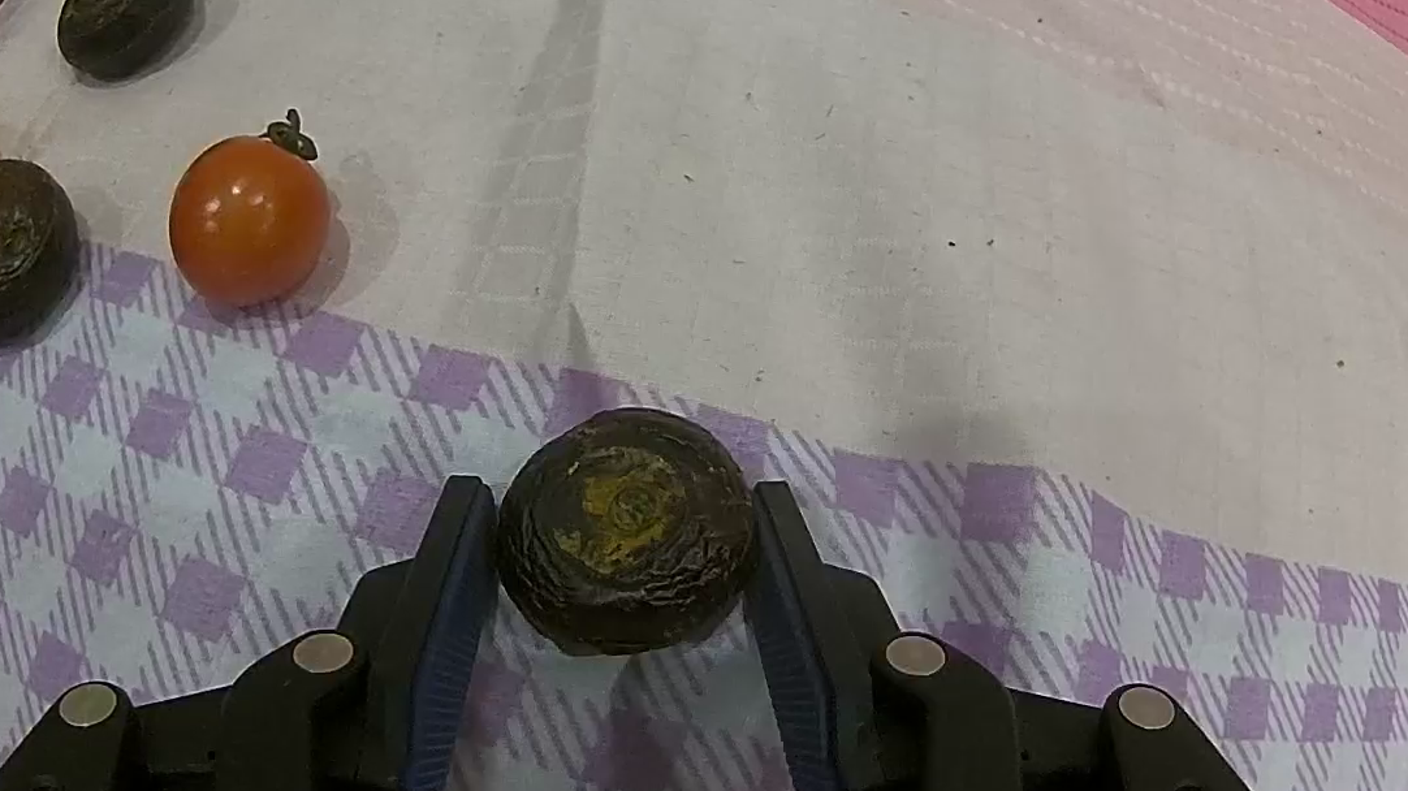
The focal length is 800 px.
If the dark wrinkled fruit at pixel (x=3, y=249) got shoved away from the red tomato at pixel (x=247, y=221), would it move to the right from the camera's view?
Answer: no
With y measured upward from the image's bottom edge, which of the red tomato at pixel (x=247, y=221) or the dark round fruit at pixel (x=625, y=547) comes first when sorting by y descending?
Answer: the red tomato
To separate the dark round fruit at pixel (x=625, y=547) from the dark wrinkled fruit at pixel (x=3, y=249) by inserting the gripper between them, on which side of the dark round fruit at pixel (x=625, y=547) does it enter in the image, left or right?
Answer: left
Which arrow key, right or left, moves a cursor on this image from the dark round fruit at pixel (x=625, y=547) toward the red tomato at pixel (x=247, y=221)?
Answer: left
To crop the dark round fruit at pixel (x=625, y=547) out of the photo while keeping the red tomato at pixel (x=247, y=221), which edge should you trim from: top or bottom?
Answer: bottom
